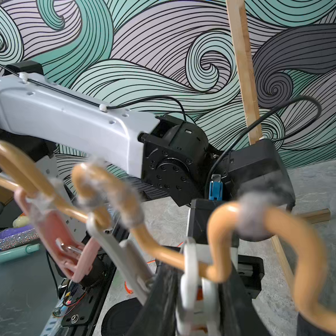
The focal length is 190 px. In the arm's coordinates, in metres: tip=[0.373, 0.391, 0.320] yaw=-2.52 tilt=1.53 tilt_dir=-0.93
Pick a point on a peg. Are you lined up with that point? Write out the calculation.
Peg: at (190, 268)
Spot straight below the gripper: (195, 279)
Gap right in the picture: about 0.002 m
Gap up in the picture: about -0.006 m (measured in the arm's xy plane; from this camera angle, the point appears above the landing spot)
Picture right, in the arm's axes = (cos(yaw), sin(yaw)) = (cos(-2.52), sin(-2.52)) = (-0.813, -0.582)
Picture up, in the arm's axes = (-sin(yaw), cos(yaw)) = (0.582, -0.813)
Move = gap right * picture right + gap up * picture up = 0.002 * (-0.813, -0.582) + (-0.006) * (0.582, -0.813) = (-0.005, 0.004) m
Goal = tip + move = (0.373, 0.391) + (-0.005, 0.004) = (0.368, 0.395) m
Distance to move = sqrt((-0.005)^2 + 0.004^2) = 0.006 m
Lined up (within 0.02 m)? 0.006 < 0.02, so yes
